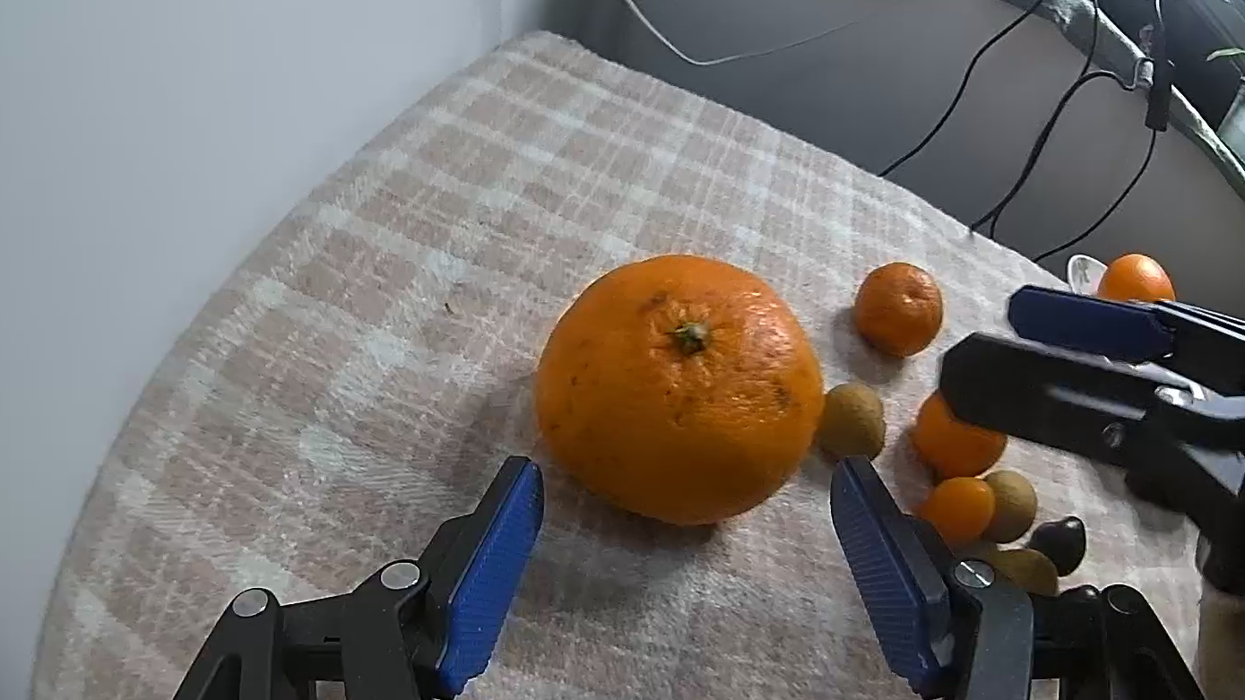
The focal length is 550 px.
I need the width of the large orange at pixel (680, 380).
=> 6.5 cm
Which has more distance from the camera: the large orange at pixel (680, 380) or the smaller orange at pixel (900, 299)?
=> the smaller orange
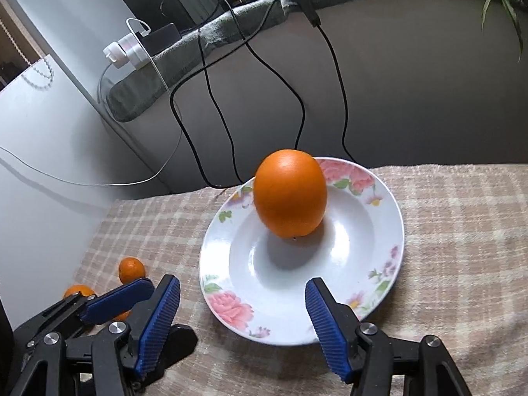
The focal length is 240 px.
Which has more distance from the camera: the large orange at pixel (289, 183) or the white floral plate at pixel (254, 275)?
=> the white floral plate
